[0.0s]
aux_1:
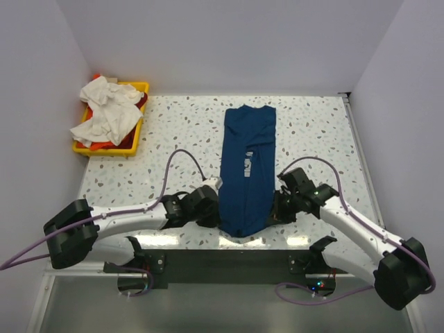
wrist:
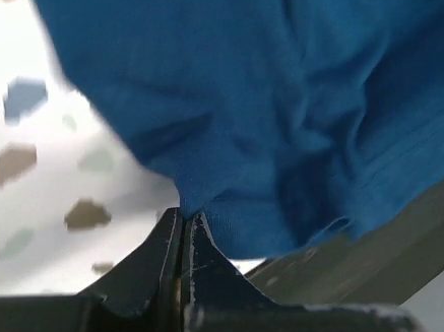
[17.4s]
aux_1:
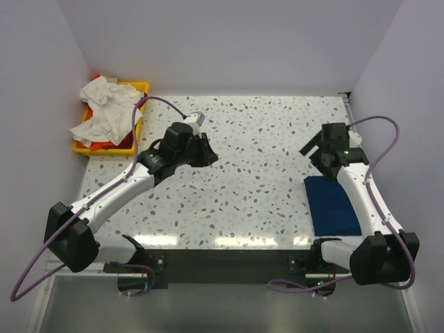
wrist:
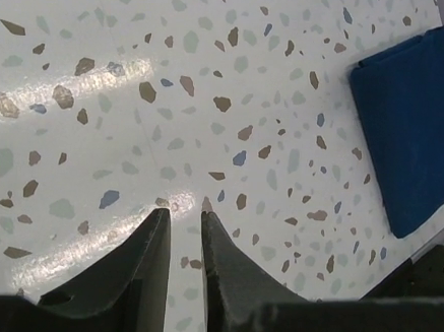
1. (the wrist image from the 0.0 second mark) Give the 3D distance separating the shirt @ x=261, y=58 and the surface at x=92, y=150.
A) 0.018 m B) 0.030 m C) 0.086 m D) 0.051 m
C
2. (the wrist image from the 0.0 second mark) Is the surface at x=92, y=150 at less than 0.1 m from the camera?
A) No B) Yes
A
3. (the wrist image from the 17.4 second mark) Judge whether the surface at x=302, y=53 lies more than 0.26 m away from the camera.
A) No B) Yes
B
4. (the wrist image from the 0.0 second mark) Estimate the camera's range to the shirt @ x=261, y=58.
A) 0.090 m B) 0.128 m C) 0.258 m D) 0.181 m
D
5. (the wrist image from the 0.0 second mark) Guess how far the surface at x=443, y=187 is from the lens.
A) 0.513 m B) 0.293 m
B
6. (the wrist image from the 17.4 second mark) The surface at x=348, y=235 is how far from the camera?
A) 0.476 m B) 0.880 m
A
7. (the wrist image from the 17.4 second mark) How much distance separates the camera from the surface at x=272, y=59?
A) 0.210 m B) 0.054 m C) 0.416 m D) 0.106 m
C
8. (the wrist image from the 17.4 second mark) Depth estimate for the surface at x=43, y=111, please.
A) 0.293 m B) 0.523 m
A
